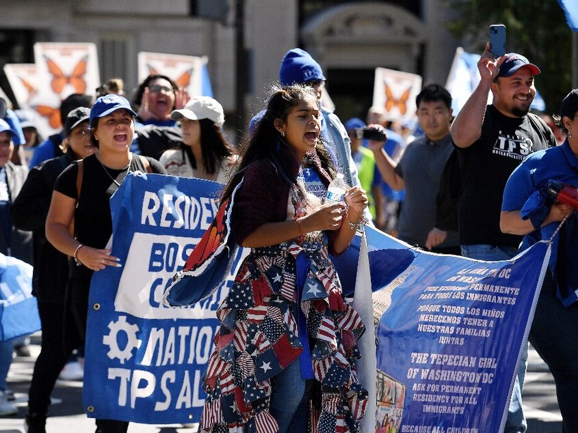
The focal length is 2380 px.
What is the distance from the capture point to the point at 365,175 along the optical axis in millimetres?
28704

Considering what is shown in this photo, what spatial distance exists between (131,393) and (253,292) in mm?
2751

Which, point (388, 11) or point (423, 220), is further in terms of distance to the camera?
point (388, 11)

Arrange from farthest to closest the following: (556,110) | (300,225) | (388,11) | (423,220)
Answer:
(388,11) > (556,110) > (423,220) > (300,225)

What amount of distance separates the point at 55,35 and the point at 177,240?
36656mm

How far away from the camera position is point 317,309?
30.7 ft

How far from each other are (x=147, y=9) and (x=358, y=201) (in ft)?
136

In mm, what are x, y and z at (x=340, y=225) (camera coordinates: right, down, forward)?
(204, 37, 9438)

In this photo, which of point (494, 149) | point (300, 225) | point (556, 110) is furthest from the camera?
point (556, 110)

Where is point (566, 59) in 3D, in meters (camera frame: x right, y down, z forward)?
(5.27, -3.00, 45.19)

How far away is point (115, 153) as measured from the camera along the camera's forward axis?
11999 millimetres

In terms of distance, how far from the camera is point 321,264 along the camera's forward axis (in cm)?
942

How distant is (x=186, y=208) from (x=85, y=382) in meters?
1.09

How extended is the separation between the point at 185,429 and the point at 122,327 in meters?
2.49

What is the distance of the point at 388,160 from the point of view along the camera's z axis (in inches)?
658

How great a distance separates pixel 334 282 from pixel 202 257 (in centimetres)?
54

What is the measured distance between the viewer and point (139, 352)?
1198 cm

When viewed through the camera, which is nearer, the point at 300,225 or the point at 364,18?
the point at 300,225

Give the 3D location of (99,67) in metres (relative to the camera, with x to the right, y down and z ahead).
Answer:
(-4.00, -3.16, 50.22)

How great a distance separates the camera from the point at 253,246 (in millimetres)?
9297

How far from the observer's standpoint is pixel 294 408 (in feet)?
30.6

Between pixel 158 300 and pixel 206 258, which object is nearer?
pixel 206 258

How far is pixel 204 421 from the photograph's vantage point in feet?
31.1
